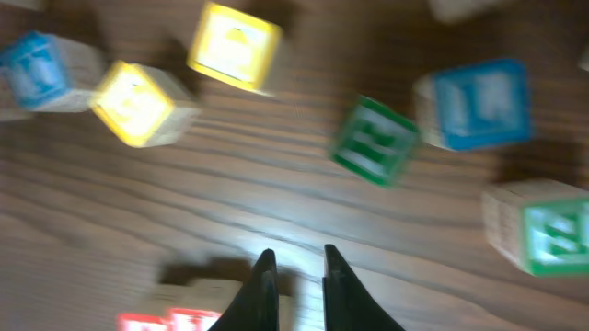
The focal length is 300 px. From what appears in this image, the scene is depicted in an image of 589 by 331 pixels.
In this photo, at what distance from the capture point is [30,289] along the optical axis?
8.16 inches

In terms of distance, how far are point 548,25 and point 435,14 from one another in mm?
48

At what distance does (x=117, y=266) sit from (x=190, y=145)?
96 millimetres

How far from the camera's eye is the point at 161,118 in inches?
5.54

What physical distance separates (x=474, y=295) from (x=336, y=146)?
112 millimetres

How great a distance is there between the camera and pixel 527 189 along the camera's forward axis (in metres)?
0.13

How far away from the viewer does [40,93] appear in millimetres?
148

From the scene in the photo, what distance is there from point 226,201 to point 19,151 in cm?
14.5

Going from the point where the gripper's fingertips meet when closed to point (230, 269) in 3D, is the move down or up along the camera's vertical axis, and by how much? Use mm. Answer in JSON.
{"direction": "down", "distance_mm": 28}

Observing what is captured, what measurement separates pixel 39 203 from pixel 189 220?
10.8 cm

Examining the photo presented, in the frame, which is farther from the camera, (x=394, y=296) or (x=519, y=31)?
(x=394, y=296)

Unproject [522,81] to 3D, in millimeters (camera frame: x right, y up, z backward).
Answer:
(86, 31, -111)

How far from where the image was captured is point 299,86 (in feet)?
0.51

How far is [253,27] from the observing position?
4.90 inches

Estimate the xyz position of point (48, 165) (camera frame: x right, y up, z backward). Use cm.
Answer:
(-15.6, -0.1, -19.0)

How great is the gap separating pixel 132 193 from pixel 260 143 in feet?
0.29

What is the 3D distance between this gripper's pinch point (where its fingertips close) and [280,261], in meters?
0.08

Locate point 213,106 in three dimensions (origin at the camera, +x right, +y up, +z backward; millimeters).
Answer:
(-43, 32, -165)

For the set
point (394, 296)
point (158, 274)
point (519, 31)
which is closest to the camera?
point (519, 31)

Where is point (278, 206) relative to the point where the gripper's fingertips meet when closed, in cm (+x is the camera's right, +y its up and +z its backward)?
(-0.7, 1.1, -7.2)

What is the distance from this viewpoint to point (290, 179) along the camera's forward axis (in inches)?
6.43

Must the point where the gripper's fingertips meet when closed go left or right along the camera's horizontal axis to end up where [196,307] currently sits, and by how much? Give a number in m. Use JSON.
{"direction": "left", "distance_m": 0.048}

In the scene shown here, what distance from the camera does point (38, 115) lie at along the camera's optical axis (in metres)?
0.19

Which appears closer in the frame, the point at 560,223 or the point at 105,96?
the point at 560,223

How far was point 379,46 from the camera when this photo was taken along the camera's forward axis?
0.479ft

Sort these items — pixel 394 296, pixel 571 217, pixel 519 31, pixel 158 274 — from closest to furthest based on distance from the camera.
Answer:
pixel 571 217 → pixel 519 31 → pixel 394 296 → pixel 158 274

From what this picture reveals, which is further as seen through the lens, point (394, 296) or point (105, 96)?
point (394, 296)
